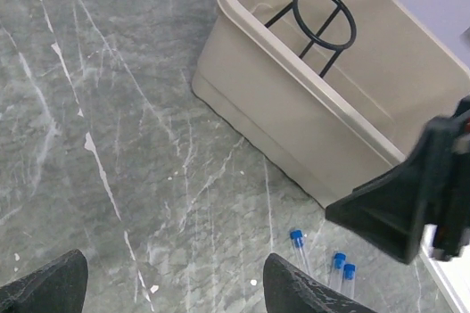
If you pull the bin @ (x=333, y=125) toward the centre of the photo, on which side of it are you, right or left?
left
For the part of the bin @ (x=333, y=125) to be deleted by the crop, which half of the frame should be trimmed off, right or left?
right
